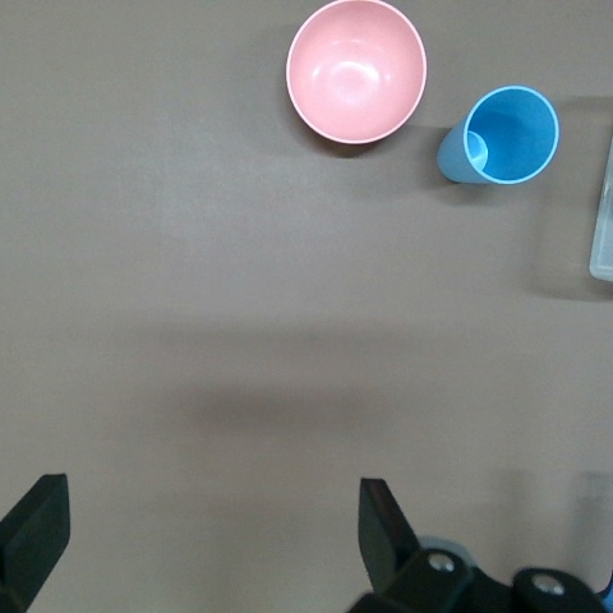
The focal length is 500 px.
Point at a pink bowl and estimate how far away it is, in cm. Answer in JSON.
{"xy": [356, 58], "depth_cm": 51.0}
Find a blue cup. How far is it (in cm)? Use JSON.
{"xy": [501, 146], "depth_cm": 50.8}
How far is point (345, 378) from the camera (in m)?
0.572
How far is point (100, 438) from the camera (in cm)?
58.6
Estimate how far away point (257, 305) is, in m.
0.563
